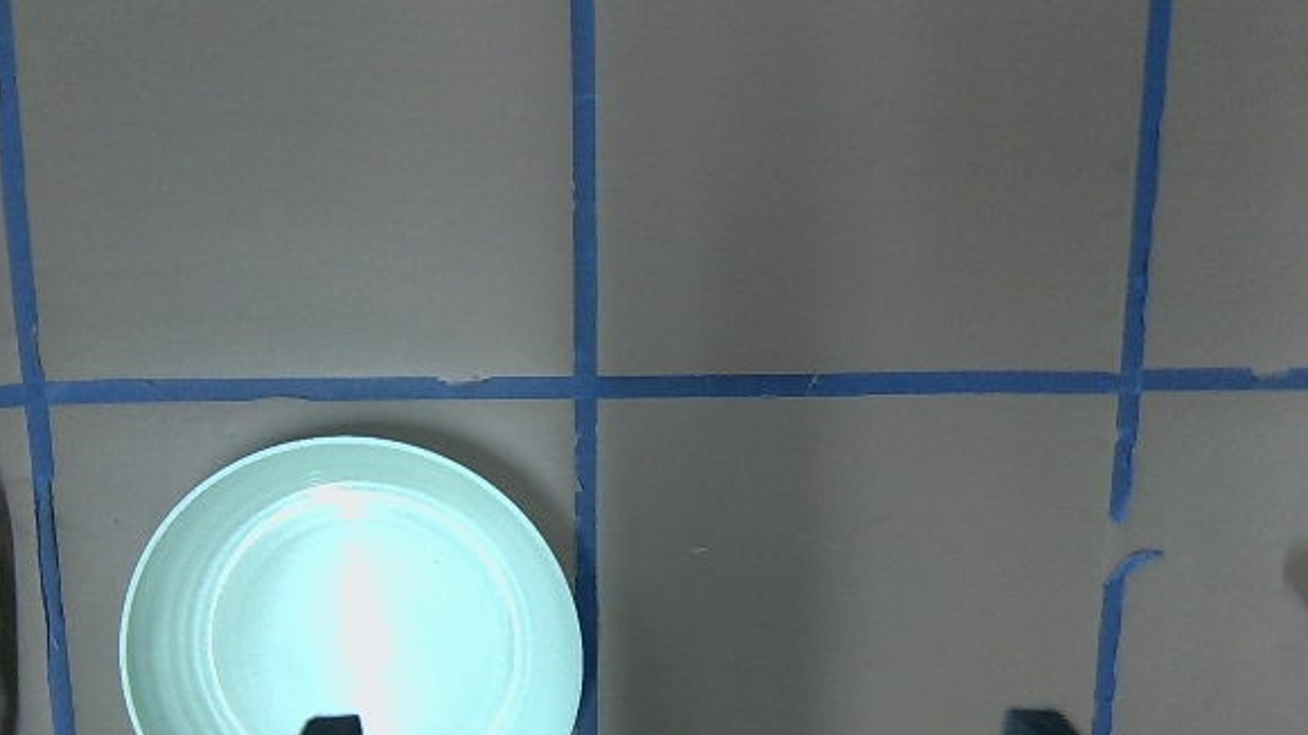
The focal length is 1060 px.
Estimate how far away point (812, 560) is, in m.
0.473
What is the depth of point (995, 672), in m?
0.483
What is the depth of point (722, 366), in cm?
45.9
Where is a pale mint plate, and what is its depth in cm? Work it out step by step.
Position in the image: (339, 576)
Edges: (130, 591), (577, 710)
Size in the image = √((577 - 130)² + (710 - 591)²) = 463 px
Real size ≈ 19.8 cm
Distance from the camera = focal length × real size / size in the image = 1060 × 19.8 / 463 = 45.3 cm
